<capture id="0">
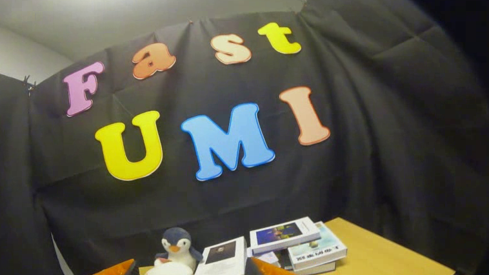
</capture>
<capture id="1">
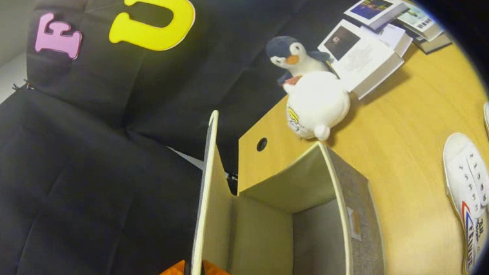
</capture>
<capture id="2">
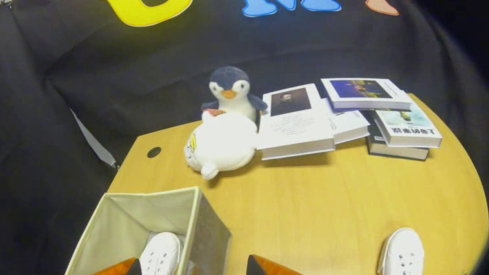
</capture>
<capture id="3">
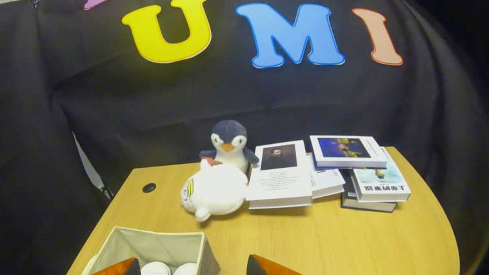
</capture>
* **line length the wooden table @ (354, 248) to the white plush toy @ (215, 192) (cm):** 38.7
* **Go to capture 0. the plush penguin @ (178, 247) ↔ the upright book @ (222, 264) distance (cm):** 16.7
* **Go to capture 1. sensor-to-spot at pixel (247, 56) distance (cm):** 75.6
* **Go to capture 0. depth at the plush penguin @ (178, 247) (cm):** 57.6
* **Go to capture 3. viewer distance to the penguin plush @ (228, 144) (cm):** 58.5
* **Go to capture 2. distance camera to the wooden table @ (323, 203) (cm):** 37.5
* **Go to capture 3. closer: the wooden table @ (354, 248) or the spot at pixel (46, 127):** wooden table @ (354, 248)
